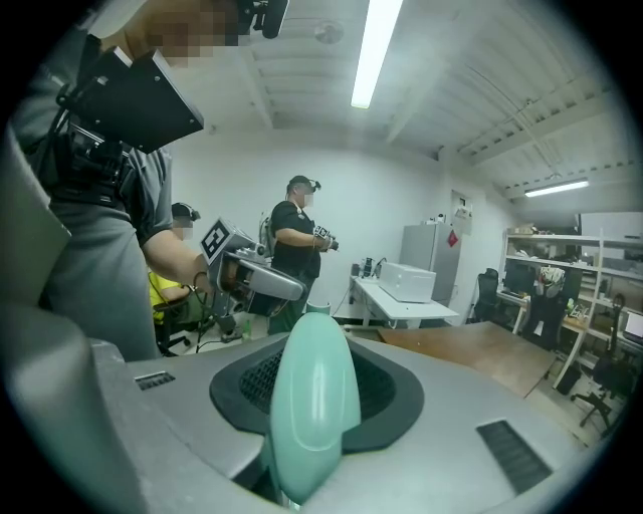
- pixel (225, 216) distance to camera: 6.9 feet.
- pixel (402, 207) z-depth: 6.8 feet.
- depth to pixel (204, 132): 6.4 feet.
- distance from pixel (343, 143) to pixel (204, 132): 8.4 feet.
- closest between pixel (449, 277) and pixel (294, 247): Pixel (294, 247).
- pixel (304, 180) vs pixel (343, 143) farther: Pixel (343, 143).
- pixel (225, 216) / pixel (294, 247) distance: 5.3 feet.
